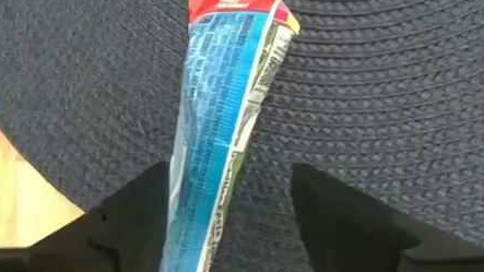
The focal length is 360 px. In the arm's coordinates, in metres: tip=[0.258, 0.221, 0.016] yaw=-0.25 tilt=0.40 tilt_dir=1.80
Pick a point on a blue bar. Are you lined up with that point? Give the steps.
Blue bar: pixel (213, 153)
Spot straight below the gripper: (231, 176)
Gap right in the picture ≈ -0.005 m
Gap up in the picture ≈ 0.007 m
Picture right, in the arm's axes = (cos(yaw), sin(yaw)) = (cos(-0.25), sin(-0.25)) = (0.969, -0.247)
Picture up, in the arm's axes = (-sin(yaw), cos(yaw)) = (0.247, 0.969)
Move = gap right × picture right + gap up × picture up = -0.005 × (0.969, -0.247) + 0.007 × (0.247, 0.969) = (-0.003, 0.008) m
New position = tip + move = (0.258, 0.221) + (-0.003, 0.008) = (0.255, 0.229) m
Distance to move = √((-0.003)² + 0.008²) = 0.009 m
Lined up (within 0.02 m)? 0.009 < 0.02, so yes
